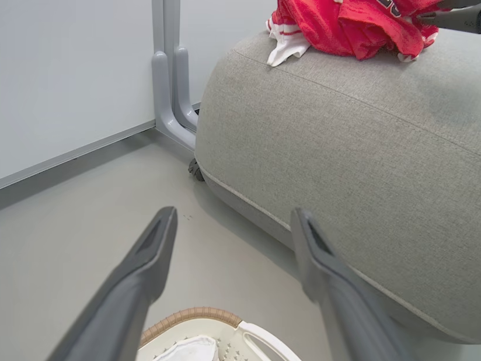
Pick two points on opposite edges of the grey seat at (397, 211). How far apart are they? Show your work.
Actual size ≈ 36.6 cm
Edges: (397, 58), (397, 319)
Apparent size = 319 − 58 = 261 px
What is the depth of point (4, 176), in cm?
50.9
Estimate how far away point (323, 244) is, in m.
0.089
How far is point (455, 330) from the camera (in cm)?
35.8
